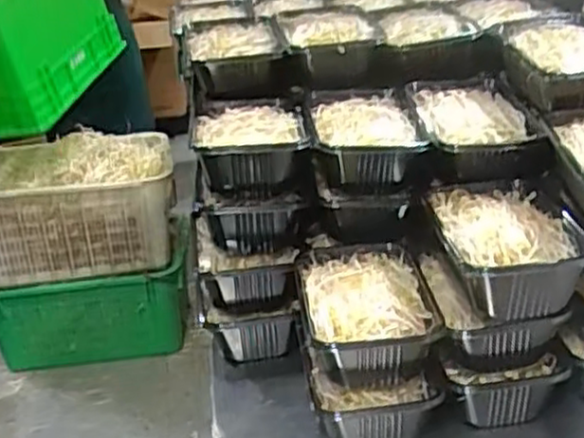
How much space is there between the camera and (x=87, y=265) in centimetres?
221.7

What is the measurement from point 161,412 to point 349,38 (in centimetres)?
155.0

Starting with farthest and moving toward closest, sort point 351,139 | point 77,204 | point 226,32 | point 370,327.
point 77,204
point 226,32
point 351,139
point 370,327

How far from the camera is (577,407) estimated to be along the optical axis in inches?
28.06

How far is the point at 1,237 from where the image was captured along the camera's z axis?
2154 mm

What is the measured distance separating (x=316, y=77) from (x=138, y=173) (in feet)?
4.397

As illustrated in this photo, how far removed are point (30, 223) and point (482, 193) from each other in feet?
5.453

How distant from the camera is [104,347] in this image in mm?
2324

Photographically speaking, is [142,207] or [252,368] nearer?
[252,368]

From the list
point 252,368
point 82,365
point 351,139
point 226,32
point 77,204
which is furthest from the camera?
point 82,365

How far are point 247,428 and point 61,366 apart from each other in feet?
5.727

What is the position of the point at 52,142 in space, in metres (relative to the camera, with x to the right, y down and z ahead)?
(-0.734, -0.234, 2.346)

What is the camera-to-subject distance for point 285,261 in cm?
79.1

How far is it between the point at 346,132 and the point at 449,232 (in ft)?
0.535

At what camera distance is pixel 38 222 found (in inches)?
83.22

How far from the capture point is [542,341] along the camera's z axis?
0.660 meters

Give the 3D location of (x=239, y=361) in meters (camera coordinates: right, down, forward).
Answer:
(-0.059, 0.162, 0.842)

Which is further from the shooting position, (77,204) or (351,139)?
(77,204)

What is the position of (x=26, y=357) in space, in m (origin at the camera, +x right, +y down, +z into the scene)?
(-0.817, 0.428, 2.340)

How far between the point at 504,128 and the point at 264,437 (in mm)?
395

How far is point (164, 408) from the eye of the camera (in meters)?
2.161

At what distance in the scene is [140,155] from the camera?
2.270 meters

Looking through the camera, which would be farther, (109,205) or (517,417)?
(109,205)
